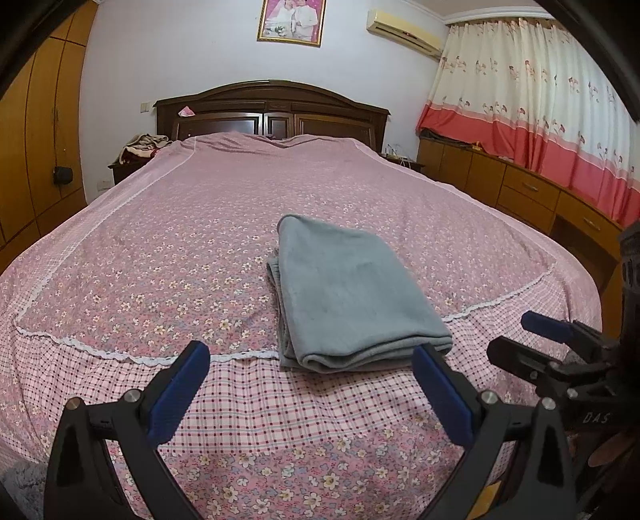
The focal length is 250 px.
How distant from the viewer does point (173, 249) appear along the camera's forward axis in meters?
0.35

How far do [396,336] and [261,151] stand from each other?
4.908 ft

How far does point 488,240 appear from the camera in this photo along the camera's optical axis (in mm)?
497

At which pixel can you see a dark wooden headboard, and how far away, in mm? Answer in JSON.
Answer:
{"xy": [272, 108], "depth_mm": 1903}

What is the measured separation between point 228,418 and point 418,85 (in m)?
3.27

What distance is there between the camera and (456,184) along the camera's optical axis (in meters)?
2.00

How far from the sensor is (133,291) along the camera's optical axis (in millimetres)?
252

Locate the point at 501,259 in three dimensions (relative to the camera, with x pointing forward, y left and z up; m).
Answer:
(0.417, -0.420, 0.027)

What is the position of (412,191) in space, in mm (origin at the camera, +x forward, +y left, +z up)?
(804, -372, 292)

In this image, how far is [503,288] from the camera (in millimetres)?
320

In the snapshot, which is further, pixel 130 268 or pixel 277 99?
pixel 277 99

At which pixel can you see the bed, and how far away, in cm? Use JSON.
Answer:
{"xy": [160, 248], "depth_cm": 34.6}

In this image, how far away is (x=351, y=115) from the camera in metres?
2.11

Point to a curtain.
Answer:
(540, 100)

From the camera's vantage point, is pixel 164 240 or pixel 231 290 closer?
pixel 231 290

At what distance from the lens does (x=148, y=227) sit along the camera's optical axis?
41.1 centimetres

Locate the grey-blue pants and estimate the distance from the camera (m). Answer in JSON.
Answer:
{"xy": [352, 292], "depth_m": 0.232}

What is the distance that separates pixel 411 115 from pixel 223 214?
110.86 inches

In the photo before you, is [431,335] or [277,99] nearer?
[431,335]

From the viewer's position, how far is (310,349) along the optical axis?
0.17 metres

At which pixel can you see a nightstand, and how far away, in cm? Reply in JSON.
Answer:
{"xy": [123, 172], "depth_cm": 144.1}

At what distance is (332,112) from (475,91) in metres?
1.63
